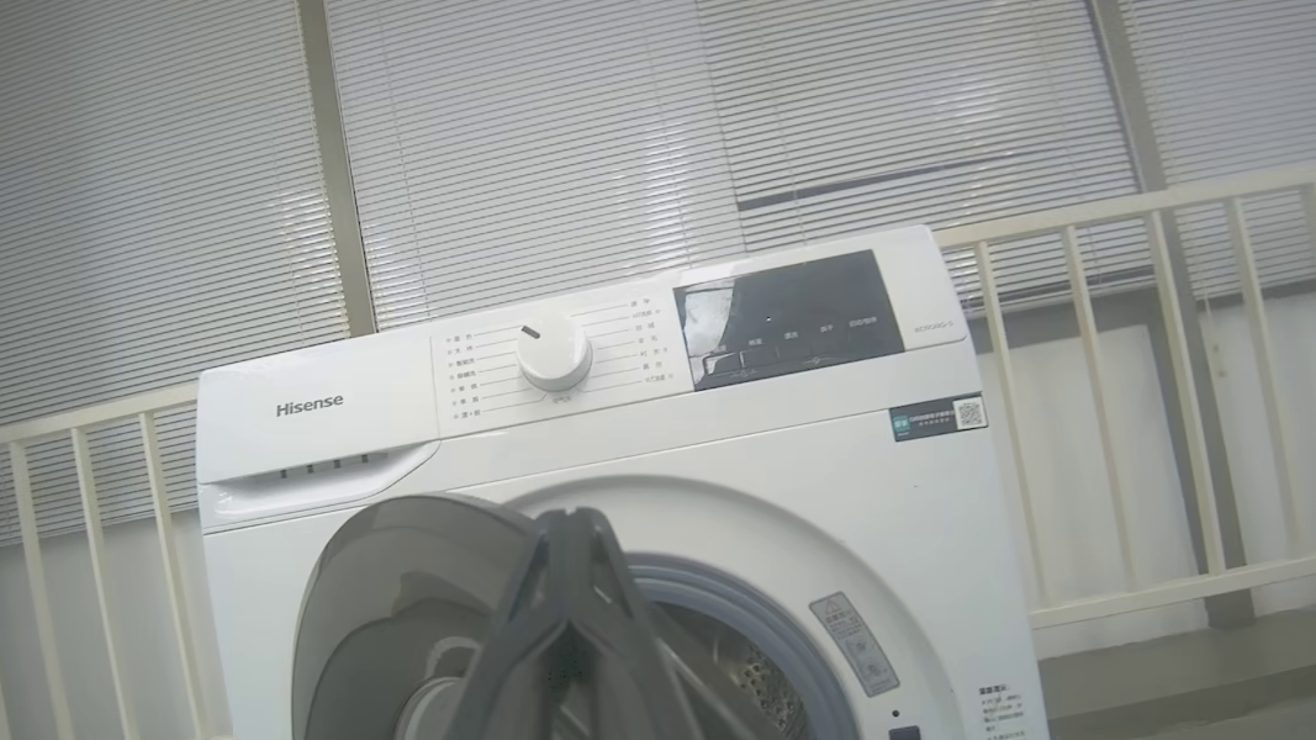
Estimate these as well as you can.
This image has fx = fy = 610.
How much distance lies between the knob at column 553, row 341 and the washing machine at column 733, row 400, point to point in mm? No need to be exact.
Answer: About 129 mm.
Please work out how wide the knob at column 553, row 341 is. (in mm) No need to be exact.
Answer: About 51 mm.
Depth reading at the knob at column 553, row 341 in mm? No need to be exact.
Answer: About 418 mm.
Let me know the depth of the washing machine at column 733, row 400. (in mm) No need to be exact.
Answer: About 413 mm.
